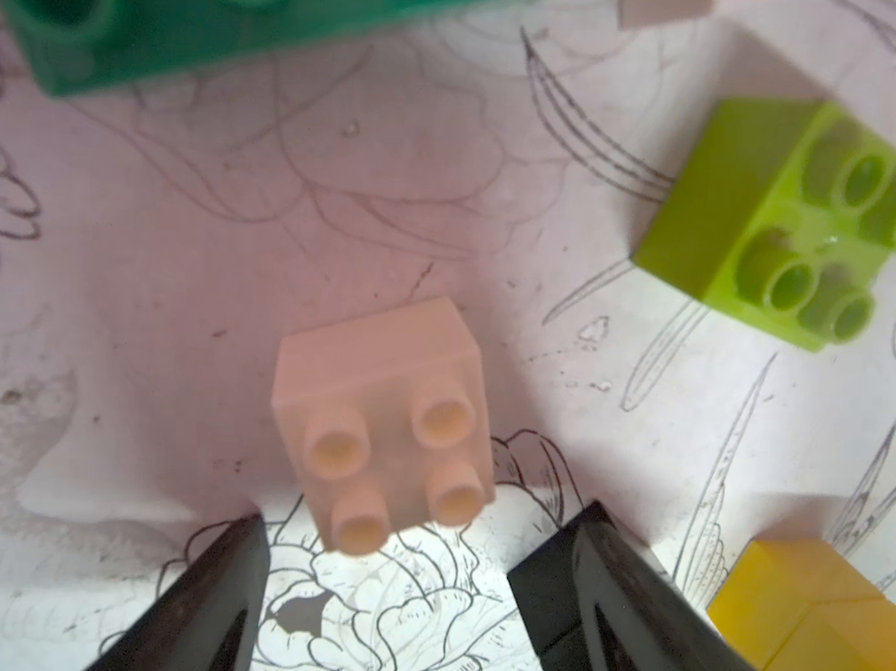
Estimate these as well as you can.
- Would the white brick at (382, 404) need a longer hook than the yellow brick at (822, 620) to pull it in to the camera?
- no
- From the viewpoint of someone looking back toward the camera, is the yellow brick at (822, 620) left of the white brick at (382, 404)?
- yes
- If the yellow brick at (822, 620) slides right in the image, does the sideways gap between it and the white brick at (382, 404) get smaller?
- no
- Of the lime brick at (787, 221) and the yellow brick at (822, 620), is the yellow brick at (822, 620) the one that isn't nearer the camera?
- yes
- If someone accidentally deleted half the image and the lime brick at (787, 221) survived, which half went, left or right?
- left
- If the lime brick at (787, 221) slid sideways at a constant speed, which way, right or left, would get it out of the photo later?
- left
